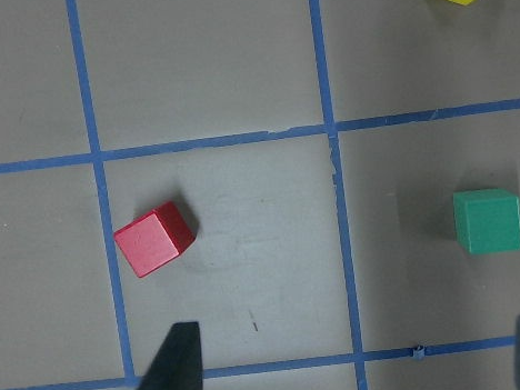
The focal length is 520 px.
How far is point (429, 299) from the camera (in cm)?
52.8
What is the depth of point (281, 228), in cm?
52.3
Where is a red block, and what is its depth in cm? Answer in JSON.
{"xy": [157, 238], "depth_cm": 47.2}
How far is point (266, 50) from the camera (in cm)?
50.3
